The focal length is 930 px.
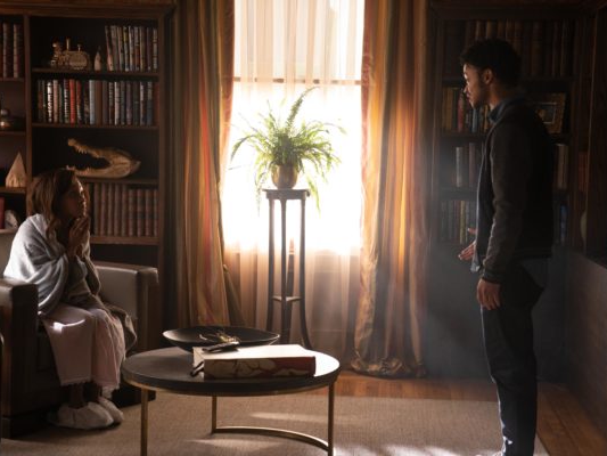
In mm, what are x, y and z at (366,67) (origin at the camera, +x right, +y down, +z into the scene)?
(325, -831, 4849)

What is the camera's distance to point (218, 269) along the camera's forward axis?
4.96 m

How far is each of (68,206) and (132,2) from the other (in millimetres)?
1383

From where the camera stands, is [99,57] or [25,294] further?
[99,57]

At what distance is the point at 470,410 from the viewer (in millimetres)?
4178

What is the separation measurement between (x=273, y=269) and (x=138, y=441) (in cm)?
151

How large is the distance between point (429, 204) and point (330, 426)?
1812mm

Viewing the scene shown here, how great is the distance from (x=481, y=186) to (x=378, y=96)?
5.94 ft

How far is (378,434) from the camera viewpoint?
3.78 m

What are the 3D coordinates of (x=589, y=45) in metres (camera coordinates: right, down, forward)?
(1.39, -0.89, 4.55)

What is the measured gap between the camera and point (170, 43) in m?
4.96

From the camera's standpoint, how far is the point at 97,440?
11.8 feet

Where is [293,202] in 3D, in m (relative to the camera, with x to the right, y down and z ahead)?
(-0.05, -0.14, 5.00)

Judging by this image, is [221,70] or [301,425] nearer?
[301,425]

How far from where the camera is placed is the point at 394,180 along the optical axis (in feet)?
16.0

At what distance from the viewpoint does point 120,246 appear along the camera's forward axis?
5.25 metres

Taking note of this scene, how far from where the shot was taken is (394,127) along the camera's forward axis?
4861 millimetres

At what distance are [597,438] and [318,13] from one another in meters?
2.55

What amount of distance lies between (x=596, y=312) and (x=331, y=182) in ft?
5.17

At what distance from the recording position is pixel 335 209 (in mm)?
5008
